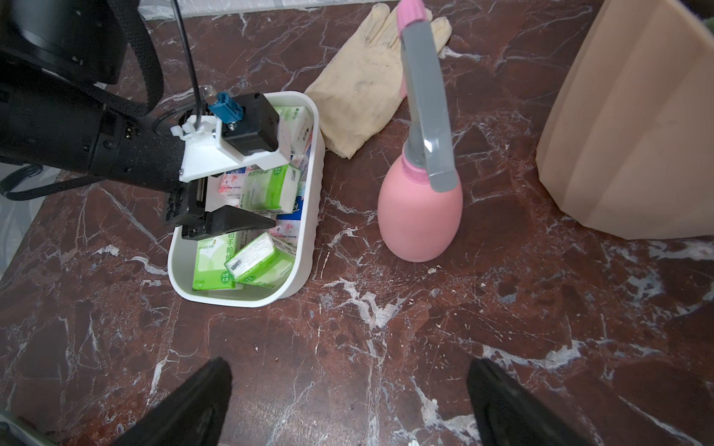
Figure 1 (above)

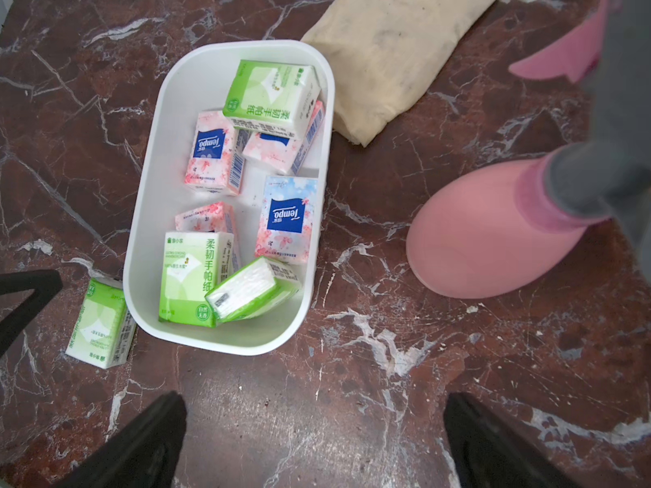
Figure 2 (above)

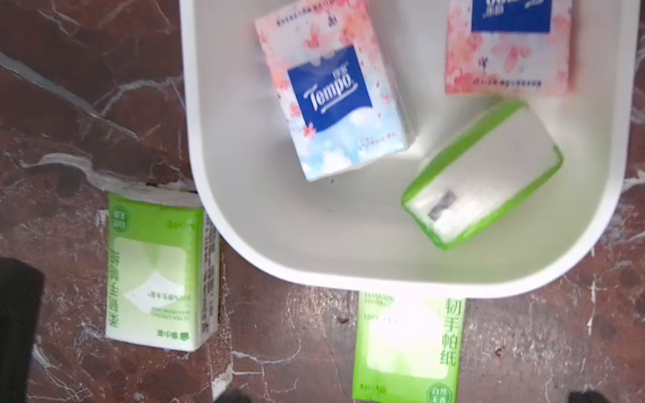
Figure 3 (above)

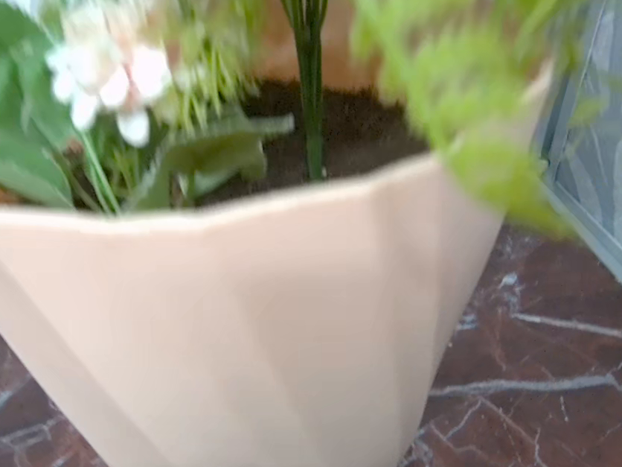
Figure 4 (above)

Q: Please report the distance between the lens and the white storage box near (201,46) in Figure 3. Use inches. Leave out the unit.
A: 7.1
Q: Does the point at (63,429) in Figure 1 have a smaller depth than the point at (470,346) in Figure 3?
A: Nope.
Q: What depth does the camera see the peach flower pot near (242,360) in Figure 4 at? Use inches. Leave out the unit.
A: 4.4
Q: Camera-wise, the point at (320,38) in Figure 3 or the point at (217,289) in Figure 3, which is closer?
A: point at (320,38) in Figure 3
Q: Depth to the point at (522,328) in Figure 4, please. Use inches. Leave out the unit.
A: 12.5
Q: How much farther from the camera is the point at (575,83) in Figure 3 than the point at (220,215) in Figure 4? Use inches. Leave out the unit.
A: 3.2
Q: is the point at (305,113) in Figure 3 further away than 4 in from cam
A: Yep.
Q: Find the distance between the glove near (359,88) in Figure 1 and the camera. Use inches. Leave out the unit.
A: 14.4
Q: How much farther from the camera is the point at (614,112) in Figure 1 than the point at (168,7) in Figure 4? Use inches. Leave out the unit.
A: 1.1
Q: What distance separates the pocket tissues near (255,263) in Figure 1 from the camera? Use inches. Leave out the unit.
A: 9.7
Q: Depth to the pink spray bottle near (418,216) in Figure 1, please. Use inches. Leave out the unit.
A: 7.7
